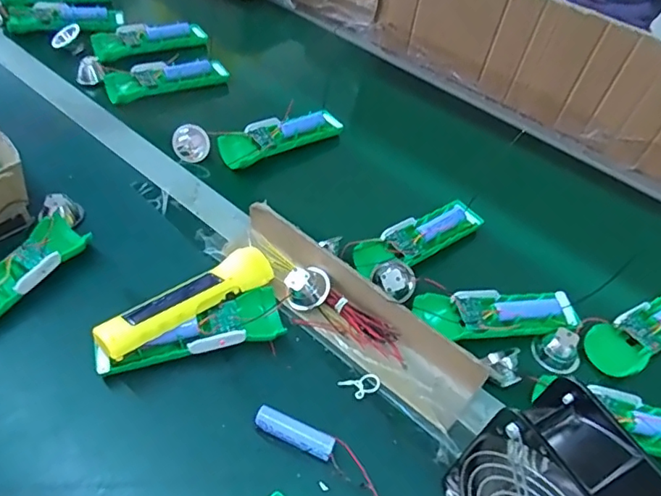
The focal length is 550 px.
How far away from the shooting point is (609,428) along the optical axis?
34.3cm

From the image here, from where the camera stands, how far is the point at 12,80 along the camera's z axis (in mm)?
744

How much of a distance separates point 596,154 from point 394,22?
1.159 ft

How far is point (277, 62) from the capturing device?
1001mm

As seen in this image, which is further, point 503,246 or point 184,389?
point 503,246

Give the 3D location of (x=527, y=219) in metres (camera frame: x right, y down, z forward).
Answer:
(0.322, -0.047, 0.928)

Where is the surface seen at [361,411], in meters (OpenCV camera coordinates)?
(0.026, 0.141, 0.476)

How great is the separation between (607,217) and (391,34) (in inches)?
17.17

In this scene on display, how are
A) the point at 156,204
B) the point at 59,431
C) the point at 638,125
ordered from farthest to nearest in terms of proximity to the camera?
the point at 638,125, the point at 156,204, the point at 59,431

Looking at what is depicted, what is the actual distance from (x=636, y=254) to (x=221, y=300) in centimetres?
65.5

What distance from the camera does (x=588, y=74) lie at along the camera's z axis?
73.7cm

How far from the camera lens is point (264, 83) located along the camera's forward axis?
1.00m

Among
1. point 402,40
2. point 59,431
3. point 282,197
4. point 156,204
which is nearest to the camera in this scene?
point 59,431

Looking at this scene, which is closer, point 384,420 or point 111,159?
point 384,420

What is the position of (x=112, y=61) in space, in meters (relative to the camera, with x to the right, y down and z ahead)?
(-0.312, -0.267, 0.766)

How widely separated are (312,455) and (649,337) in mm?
350

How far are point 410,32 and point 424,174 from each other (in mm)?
233

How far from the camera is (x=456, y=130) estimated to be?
918 millimetres

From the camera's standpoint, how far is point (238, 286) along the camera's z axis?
1.641 ft

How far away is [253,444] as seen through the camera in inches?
17.49

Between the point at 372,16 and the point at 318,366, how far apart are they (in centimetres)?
62.1

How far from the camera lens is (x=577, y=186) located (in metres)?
0.88

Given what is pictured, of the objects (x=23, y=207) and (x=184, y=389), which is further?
(x=23, y=207)
